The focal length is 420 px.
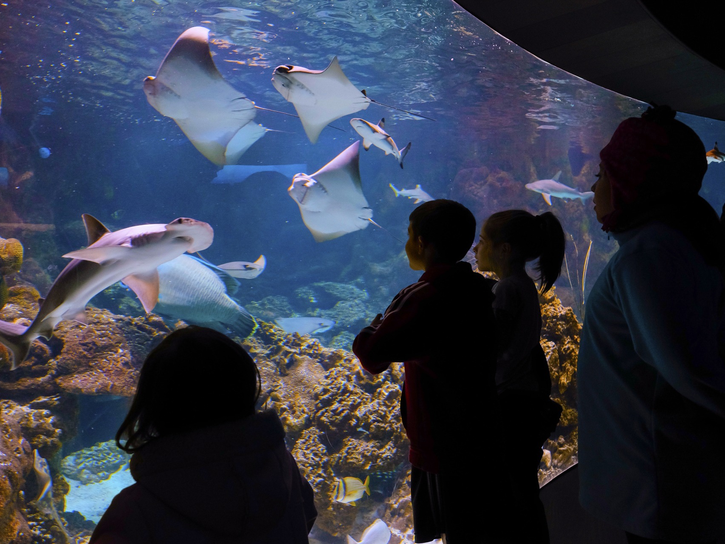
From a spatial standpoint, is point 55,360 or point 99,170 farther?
point 99,170

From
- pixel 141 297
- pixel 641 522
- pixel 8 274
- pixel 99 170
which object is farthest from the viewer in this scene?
pixel 99 170

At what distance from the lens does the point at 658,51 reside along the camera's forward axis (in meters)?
3.68

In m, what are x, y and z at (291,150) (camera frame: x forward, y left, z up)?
(32.62, 5.65, 9.61)

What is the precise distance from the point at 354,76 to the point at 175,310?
1356 cm

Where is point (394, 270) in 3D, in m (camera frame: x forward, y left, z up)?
(18.72, -1.40, 0.09)

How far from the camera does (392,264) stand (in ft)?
62.3

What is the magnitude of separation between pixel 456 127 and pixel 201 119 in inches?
830

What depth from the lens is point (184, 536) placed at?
91 centimetres

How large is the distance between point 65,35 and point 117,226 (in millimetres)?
8159

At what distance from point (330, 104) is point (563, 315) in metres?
3.57

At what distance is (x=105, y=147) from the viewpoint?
2066 centimetres

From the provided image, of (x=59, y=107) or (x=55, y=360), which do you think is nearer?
(x=55, y=360)

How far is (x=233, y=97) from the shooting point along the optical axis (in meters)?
3.77

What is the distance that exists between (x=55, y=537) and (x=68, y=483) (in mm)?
1911

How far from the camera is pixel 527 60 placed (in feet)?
35.9

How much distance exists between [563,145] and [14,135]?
2031 centimetres

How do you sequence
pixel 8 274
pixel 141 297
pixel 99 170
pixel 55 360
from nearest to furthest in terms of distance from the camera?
pixel 141 297
pixel 8 274
pixel 55 360
pixel 99 170

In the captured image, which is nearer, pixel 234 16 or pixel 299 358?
pixel 299 358

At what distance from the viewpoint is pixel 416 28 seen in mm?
11196

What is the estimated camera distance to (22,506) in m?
3.57

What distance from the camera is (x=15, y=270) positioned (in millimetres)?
3907

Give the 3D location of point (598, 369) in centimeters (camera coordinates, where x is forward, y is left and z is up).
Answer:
(143, -79, -33)
